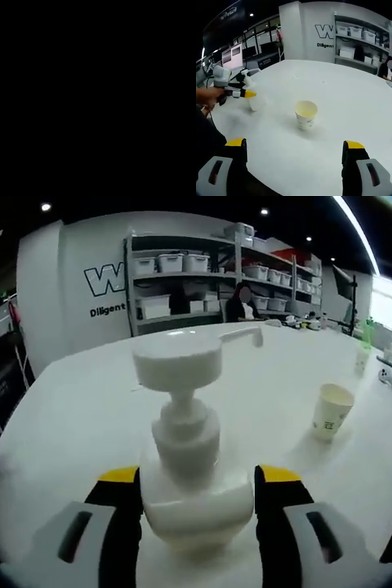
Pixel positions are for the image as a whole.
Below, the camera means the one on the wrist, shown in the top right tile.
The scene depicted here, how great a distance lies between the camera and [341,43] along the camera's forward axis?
5.990 ft

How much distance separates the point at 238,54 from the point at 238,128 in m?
0.670

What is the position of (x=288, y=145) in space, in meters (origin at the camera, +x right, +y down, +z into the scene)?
(-0.016, 0.149, 0.242)

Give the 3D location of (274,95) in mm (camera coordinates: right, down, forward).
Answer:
(-105, -15, 473)

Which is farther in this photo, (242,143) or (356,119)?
(356,119)

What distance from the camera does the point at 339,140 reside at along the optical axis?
23.5 cm

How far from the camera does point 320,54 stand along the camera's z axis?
2427mm

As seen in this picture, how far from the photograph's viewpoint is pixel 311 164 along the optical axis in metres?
0.185

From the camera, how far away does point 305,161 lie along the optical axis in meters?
0.195

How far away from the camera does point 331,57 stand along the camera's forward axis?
2298 millimetres

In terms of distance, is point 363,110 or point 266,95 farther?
point 266,95

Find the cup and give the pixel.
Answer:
[306, 114]

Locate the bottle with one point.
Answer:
(254, 98)

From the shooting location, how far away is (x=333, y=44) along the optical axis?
2027mm

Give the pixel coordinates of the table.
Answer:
(340, 90)

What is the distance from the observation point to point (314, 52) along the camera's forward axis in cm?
250.2

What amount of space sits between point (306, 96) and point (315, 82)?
0.181 metres

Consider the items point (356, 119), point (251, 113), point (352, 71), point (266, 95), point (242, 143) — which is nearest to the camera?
point (242, 143)

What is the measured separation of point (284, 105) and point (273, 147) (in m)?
0.206

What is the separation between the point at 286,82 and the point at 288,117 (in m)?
0.306
